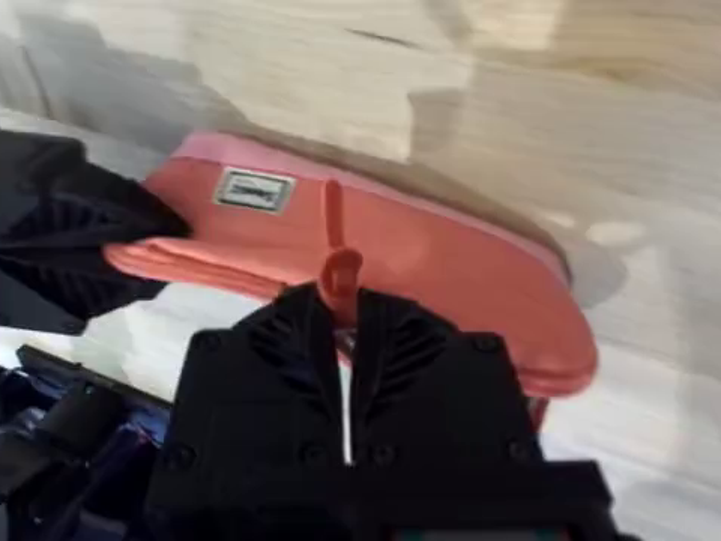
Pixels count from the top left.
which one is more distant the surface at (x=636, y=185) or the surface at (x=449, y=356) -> the surface at (x=636, y=185)
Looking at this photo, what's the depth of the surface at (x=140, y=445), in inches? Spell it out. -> twenty-three inches
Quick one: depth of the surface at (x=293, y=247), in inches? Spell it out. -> nine inches
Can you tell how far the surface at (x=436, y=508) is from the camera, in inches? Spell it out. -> four inches
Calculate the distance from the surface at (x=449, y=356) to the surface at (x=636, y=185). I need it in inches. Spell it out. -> six inches
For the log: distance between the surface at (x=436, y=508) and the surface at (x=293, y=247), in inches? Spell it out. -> six inches
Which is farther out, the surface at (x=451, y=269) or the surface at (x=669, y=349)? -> the surface at (x=669, y=349)
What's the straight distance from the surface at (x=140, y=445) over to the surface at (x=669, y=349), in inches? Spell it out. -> twenty inches
